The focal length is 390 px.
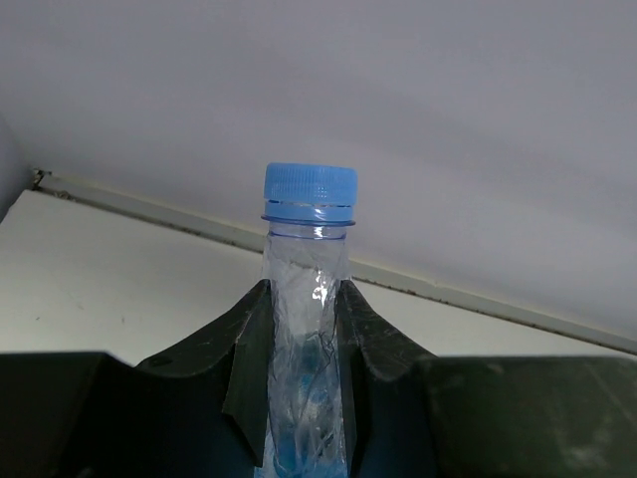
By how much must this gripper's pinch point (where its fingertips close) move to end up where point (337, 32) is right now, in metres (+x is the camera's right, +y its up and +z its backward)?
(0.019, 0.186, -0.159)

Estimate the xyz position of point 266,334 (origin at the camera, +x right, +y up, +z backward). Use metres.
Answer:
(-0.016, -0.026, -0.115)

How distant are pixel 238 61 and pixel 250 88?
0.03 metres

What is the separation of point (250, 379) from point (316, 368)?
0.04m

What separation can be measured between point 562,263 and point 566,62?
0.33 metres

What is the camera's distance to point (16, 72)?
39.0cm

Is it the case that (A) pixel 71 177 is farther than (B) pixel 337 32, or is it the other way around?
(A) pixel 71 177

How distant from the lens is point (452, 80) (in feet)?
1.08

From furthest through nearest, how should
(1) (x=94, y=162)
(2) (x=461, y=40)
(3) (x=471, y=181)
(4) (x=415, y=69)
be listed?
(1) (x=94, y=162) → (3) (x=471, y=181) → (4) (x=415, y=69) → (2) (x=461, y=40)

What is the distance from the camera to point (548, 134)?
0.36 m

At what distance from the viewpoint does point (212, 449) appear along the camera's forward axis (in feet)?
0.22

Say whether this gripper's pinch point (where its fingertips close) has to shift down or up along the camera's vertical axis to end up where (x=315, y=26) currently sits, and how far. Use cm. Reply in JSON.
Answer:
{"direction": "up", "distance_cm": 19.0}

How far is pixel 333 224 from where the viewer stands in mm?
141

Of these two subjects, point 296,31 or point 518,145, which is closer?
point 296,31

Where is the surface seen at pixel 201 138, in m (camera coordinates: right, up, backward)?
(-0.134, 0.118, -0.434)

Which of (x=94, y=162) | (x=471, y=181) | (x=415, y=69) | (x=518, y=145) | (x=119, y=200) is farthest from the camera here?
(x=119, y=200)

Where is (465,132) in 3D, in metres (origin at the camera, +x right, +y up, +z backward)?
(0.140, 0.108, -0.376)

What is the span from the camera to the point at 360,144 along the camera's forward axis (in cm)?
40.8

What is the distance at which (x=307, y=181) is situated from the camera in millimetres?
135

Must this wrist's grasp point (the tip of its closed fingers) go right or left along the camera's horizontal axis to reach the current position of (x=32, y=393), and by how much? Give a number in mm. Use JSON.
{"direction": "left", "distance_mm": 18}

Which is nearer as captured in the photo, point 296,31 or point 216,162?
point 296,31

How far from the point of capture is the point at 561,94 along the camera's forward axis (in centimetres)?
32.6

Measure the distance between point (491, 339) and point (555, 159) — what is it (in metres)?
0.33

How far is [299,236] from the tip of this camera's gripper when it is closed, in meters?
0.02

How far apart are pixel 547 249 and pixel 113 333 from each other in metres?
0.56

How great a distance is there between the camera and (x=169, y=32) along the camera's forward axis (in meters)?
0.33

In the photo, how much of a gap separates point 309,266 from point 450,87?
0.882 feet
